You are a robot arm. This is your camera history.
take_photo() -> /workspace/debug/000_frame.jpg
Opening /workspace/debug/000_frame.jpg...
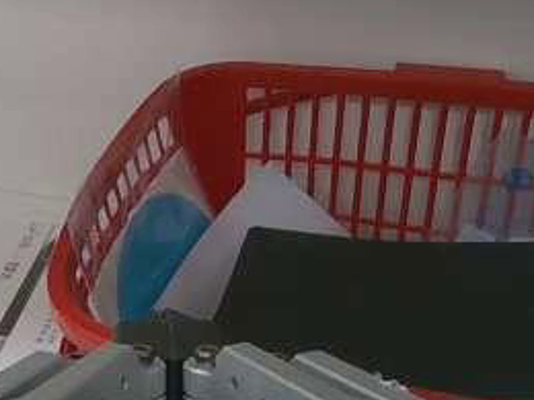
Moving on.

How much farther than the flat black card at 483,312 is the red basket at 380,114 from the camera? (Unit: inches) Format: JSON {"answer_in": 2.3}
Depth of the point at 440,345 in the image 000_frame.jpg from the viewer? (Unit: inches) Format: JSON {"answer_in": 11.8}
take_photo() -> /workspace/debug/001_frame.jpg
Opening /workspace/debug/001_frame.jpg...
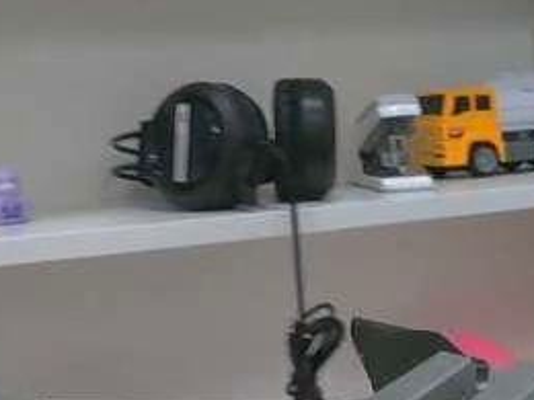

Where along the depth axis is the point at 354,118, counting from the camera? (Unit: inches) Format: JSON {"answer_in": 34.8}
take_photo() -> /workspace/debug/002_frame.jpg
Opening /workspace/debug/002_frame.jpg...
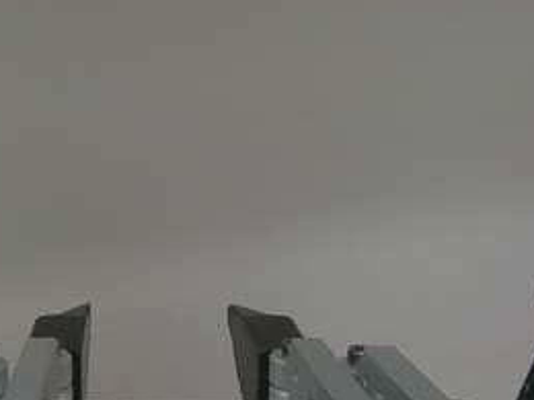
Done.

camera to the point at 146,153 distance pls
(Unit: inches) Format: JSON {"answer_in": 15.3}
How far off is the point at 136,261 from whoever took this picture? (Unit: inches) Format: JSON {"answer_in": 15.6}
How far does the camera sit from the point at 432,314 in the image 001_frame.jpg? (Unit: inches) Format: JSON {"answer_in": 37.1}
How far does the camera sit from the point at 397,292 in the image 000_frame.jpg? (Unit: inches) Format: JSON {"answer_in": 13.1}
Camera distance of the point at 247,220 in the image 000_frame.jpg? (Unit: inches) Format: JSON {"answer_in": 14.9}
